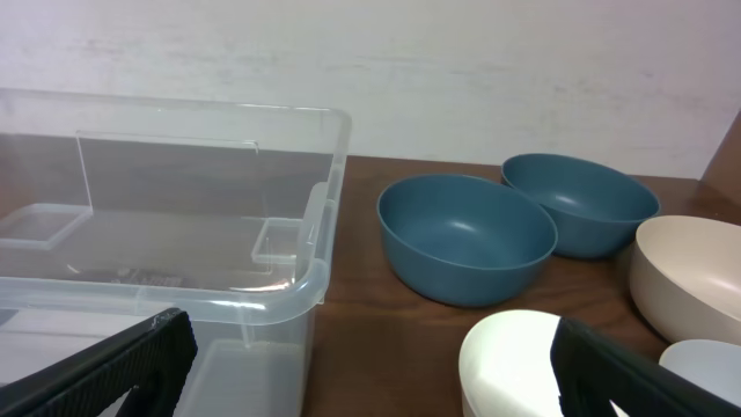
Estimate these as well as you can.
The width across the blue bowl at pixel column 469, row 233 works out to 155 mm.
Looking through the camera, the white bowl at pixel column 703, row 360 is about 248 mm away.
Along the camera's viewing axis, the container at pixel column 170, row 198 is 419 mm out.
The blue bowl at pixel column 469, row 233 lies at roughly 427 mm from the camera.
